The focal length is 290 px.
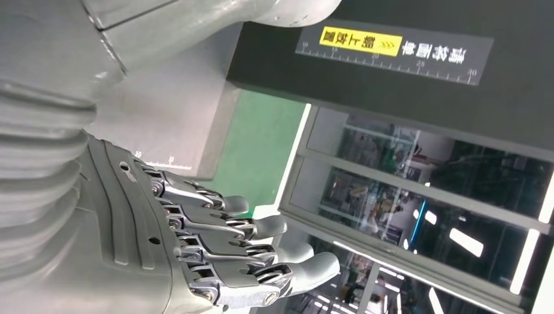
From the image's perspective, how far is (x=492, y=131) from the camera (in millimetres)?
265

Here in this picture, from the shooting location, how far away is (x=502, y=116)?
10.36 inches

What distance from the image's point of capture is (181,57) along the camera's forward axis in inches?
12.19
